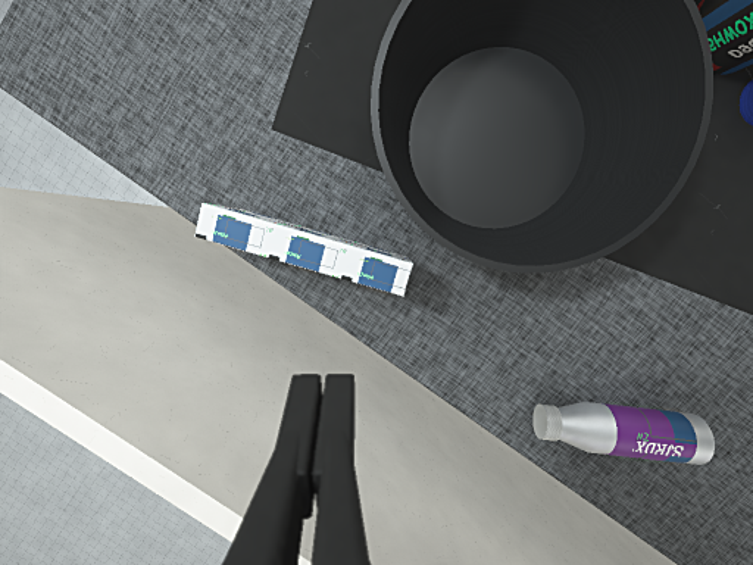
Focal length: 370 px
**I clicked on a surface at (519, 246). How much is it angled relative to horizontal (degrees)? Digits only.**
72

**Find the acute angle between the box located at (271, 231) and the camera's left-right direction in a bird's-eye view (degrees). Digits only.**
16

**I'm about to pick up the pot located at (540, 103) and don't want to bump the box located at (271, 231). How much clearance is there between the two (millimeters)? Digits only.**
22

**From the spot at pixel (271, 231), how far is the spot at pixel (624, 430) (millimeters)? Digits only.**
331

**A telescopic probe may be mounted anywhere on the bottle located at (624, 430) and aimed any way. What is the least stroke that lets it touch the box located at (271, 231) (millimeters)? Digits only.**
168

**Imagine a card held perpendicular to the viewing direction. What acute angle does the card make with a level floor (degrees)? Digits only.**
8

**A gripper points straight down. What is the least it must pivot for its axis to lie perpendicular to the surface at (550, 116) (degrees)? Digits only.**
0

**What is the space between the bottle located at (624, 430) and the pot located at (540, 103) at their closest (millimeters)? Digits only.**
141

